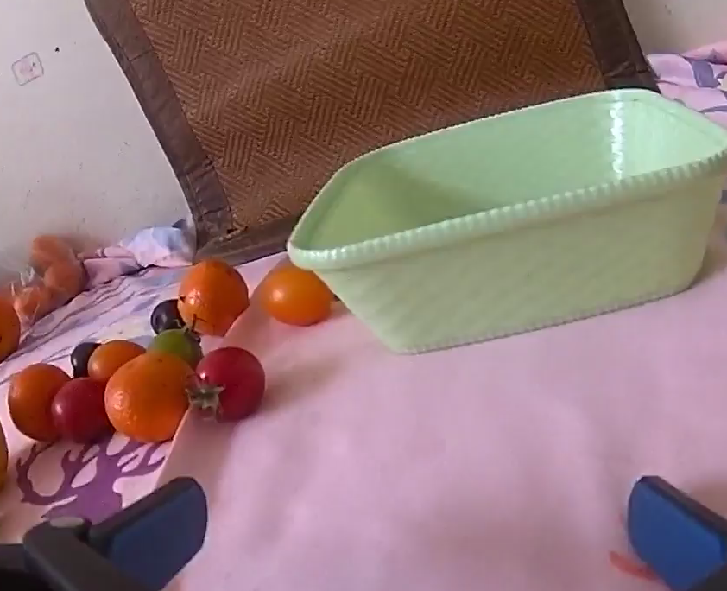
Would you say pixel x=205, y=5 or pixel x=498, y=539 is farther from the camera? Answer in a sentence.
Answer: Pixel x=205, y=5 is the more distant one.
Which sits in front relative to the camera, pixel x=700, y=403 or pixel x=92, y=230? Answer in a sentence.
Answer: Pixel x=700, y=403 is closest.
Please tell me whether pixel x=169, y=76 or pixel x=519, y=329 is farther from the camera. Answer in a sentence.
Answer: It would be pixel x=169, y=76.
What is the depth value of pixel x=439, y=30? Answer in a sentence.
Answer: The camera is 45.5 cm from pixel x=439, y=30.
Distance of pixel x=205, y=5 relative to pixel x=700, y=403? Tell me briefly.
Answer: Just about 44.8 cm.
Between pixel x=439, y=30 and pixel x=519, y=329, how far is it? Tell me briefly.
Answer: About 28.5 cm.
